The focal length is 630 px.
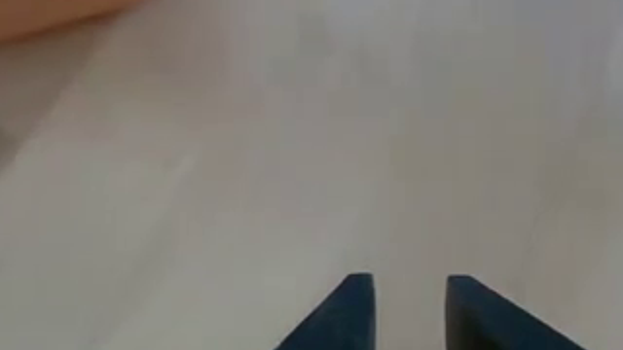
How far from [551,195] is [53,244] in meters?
0.144

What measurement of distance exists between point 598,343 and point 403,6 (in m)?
0.118

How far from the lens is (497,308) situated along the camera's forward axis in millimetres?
90

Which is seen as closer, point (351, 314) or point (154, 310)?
point (351, 314)

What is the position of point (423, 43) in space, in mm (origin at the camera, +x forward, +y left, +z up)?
(201, -36, 42)

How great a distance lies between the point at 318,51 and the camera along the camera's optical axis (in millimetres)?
197

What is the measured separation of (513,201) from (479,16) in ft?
0.206

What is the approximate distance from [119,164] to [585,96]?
145 mm

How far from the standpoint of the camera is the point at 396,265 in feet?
0.584

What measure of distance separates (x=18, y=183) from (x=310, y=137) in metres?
0.083

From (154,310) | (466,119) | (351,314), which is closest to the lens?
(351,314)

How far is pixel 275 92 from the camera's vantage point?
7.55 inches

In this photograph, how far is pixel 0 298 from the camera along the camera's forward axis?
168mm

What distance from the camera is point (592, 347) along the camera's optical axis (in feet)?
0.571

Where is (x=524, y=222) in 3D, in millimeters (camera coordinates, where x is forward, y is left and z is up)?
(184, -63, -14)

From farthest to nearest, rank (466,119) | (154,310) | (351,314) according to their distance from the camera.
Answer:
(466,119)
(154,310)
(351,314)

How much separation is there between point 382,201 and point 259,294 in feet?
0.145

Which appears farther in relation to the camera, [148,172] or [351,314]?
[148,172]

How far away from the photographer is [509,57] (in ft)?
0.660

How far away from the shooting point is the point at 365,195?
0.184 metres

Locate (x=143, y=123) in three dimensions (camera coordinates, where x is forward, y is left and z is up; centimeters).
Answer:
(18.6, 4.9, 1.5)

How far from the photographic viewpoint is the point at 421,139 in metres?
0.190
